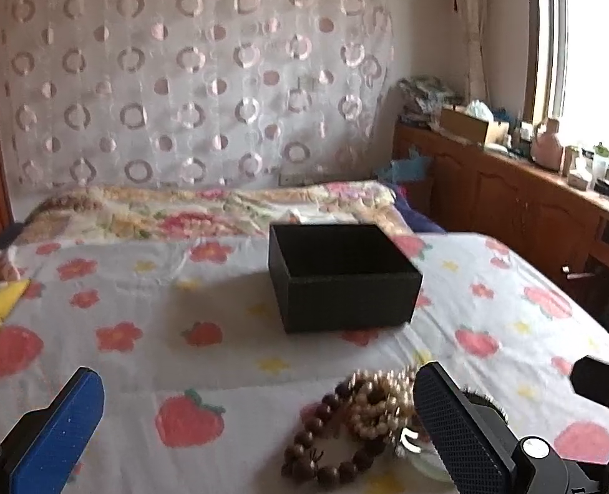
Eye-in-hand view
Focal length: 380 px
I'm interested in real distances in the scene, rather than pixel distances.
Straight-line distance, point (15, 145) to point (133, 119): 2.4 ft.
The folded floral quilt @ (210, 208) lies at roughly 4.4 ft from the camera.
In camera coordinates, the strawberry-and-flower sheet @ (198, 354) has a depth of 1.0 ft.
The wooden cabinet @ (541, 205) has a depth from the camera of 4.5 ft.
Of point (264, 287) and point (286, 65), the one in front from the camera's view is point (264, 287).
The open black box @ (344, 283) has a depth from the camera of 1.1 ft.
